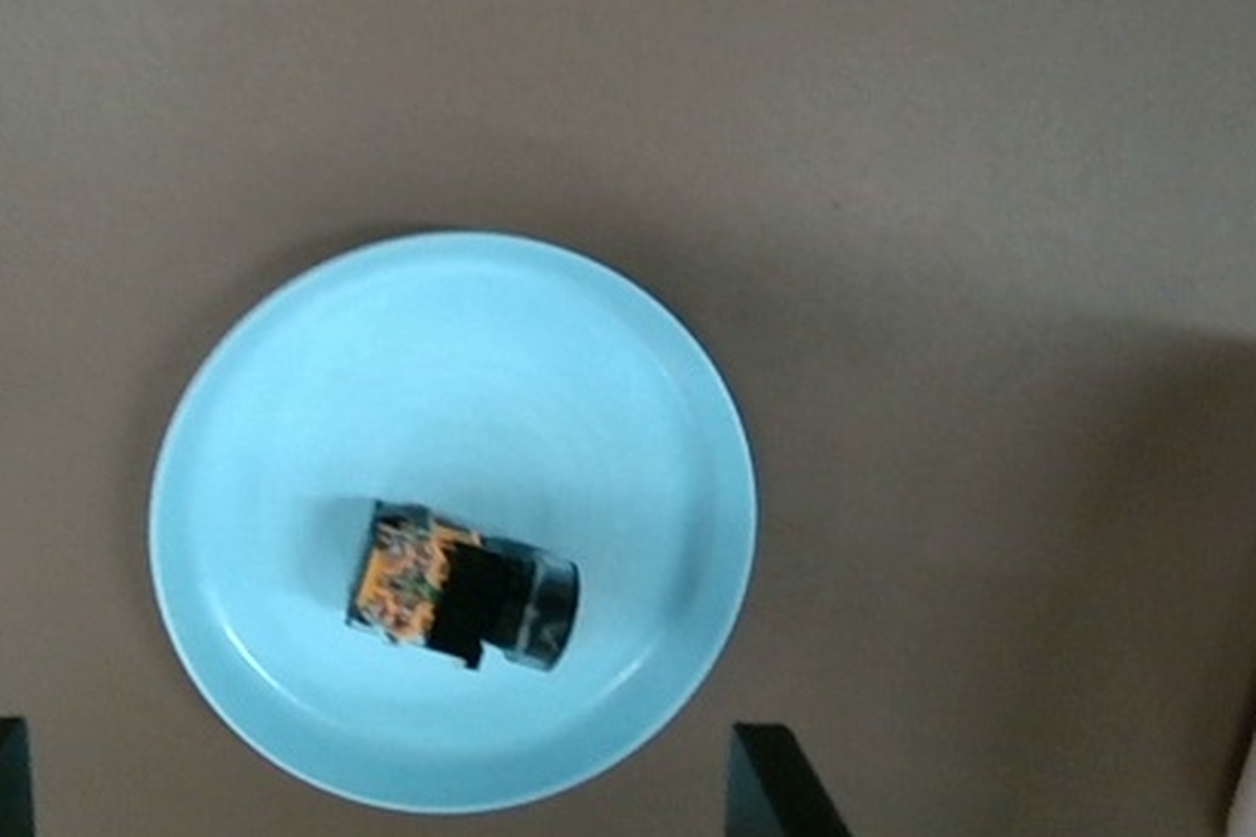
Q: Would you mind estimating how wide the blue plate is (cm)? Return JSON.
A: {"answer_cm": 18.6}
